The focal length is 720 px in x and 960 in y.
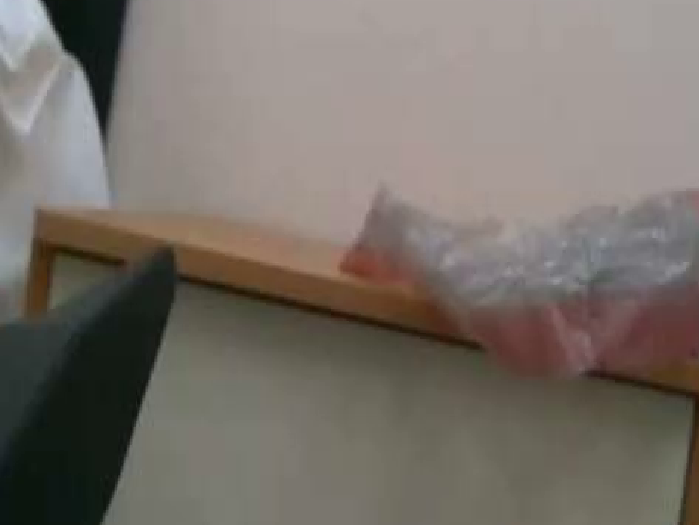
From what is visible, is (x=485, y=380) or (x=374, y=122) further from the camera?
(x=374, y=122)

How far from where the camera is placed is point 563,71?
2.373 ft

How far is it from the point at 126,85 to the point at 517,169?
16.10 inches

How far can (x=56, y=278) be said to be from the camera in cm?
41.8

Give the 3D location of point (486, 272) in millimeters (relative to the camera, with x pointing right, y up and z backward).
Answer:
(63, -3, -324)

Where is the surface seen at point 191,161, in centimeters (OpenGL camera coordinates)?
(-16.2, 7.8, -76.3)

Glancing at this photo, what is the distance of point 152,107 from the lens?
2.508 feet

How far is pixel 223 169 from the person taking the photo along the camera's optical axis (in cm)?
76.0

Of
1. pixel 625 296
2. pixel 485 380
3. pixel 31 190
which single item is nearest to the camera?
pixel 625 296

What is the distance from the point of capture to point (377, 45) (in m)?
0.74

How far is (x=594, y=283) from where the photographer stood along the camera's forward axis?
310 millimetres

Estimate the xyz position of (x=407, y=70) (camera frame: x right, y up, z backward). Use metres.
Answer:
(0.060, 0.148, -0.739)

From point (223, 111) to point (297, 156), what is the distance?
84 mm

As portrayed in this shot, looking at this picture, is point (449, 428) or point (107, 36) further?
point (107, 36)

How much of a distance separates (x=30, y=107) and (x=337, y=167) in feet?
0.99

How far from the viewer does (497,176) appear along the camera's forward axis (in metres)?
0.73

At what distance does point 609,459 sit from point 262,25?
0.50m

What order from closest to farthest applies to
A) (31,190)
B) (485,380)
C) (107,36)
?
(485,380) → (31,190) → (107,36)

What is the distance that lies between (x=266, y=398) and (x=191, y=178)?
1.295 feet

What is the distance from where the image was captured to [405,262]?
366mm

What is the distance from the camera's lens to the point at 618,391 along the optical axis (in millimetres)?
388

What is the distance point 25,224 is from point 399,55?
1.210 feet

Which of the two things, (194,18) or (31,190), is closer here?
(31,190)
